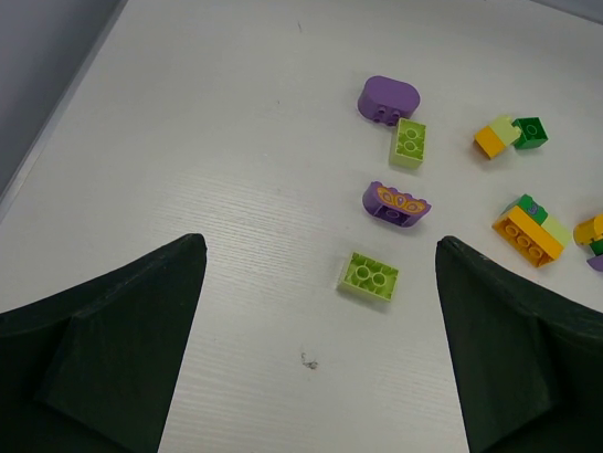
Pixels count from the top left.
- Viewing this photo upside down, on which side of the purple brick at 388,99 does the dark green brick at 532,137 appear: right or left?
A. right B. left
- B.
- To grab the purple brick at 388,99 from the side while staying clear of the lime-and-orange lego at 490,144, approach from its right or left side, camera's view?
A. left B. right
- A.
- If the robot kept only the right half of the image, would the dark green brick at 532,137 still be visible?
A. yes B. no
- A.
